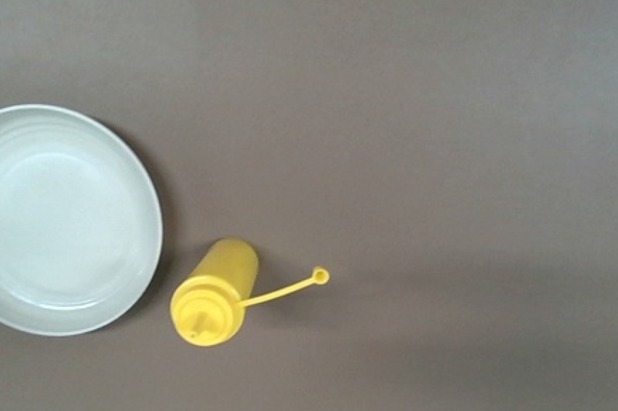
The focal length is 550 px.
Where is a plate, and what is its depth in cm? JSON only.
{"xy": [47, 213], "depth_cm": 47.7}
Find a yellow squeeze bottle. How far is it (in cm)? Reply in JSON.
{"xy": [210, 301], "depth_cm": 33.5}
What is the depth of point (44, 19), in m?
0.444
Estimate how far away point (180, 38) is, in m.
0.445
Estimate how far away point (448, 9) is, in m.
0.435
